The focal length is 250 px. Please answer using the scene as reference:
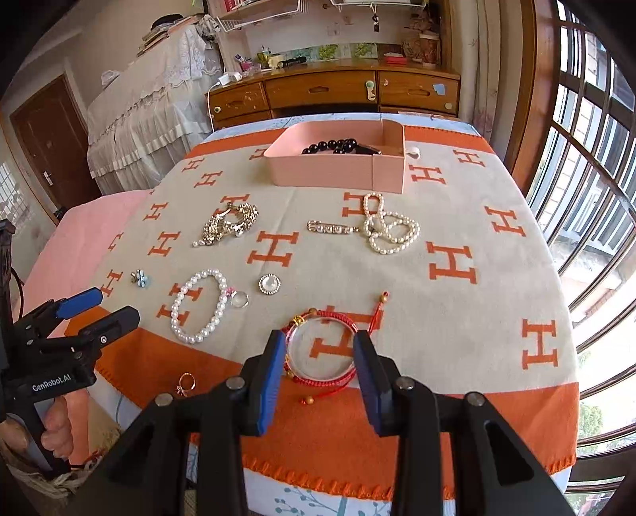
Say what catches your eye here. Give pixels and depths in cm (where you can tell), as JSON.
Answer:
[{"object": "pink box", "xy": [338, 169], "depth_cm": 26.4}, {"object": "bangle", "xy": [320, 351]}, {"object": "gold comb", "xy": [231, 222], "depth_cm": 28.1}, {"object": "small ring", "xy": [186, 383]}, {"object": "pearl necklace", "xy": [388, 230]}, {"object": "round brooch", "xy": [269, 284], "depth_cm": 21.3}]

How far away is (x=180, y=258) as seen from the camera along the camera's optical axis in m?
0.26

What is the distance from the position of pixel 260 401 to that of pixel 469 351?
159mm

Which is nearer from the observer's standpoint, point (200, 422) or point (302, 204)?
point (200, 422)

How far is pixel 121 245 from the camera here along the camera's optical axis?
314 mm

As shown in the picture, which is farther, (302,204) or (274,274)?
(302,204)

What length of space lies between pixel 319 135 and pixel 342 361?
0.34m

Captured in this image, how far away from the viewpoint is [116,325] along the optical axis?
0.404 feet

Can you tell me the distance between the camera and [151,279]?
251 mm

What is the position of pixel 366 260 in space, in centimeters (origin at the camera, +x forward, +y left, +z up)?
(21.7, -4.3, 1.2)

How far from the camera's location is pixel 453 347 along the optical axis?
15.7cm

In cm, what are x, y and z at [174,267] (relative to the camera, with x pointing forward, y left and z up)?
(25.4, 17.1, 0.7)

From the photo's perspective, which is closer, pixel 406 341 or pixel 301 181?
pixel 406 341

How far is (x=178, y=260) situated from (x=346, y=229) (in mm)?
201

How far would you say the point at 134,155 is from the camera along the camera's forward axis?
112.6cm

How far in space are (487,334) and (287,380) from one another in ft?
0.53

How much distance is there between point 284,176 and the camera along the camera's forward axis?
11.59 inches

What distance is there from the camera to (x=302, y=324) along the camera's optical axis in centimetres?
19.0
